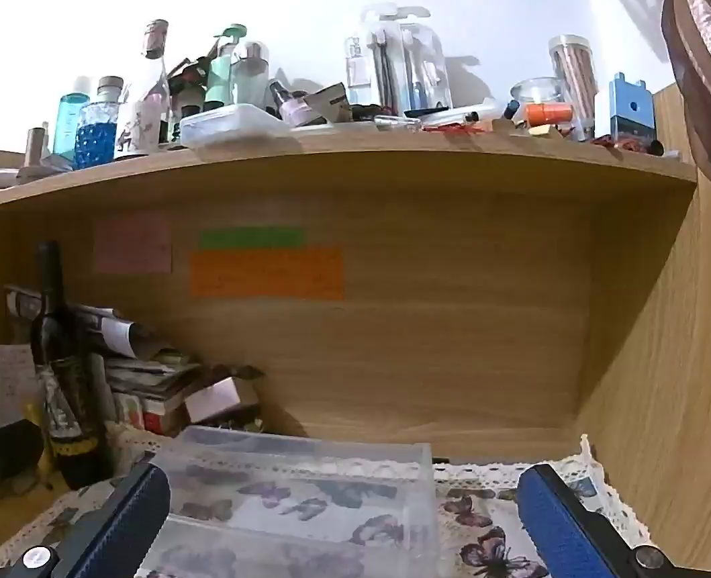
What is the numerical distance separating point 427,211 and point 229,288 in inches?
10.56

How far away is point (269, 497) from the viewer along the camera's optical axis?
396 millimetres

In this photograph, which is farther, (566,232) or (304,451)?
(566,232)

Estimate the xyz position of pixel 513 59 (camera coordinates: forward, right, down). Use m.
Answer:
(0.475, 0.213, -0.321)

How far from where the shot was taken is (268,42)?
506 millimetres

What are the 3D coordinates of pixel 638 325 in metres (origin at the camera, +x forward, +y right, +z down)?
(0.348, 0.286, 0.026)

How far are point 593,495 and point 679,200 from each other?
0.318m

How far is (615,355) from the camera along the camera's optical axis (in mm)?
391

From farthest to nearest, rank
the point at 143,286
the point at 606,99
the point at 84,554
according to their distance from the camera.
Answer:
the point at 143,286 > the point at 606,99 > the point at 84,554

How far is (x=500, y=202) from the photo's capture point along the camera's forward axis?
474 millimetres

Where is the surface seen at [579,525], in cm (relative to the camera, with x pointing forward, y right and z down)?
(6.9, 4.9, 4.9)

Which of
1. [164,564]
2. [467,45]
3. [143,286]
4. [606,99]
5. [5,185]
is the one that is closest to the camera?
[164,564]

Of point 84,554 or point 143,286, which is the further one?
point 143,286

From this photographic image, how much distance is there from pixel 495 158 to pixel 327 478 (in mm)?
373

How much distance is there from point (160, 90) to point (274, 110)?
126 millimetres

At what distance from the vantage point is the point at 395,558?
8.98 inches

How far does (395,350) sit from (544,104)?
33.5cm

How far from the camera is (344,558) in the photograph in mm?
233

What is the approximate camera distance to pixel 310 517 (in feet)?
1.200

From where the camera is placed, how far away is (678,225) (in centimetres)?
27.8

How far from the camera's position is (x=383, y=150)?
27.8 centimetres

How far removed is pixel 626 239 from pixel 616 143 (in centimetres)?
16.2

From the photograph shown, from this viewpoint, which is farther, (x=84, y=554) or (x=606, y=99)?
(x=606, y=99)
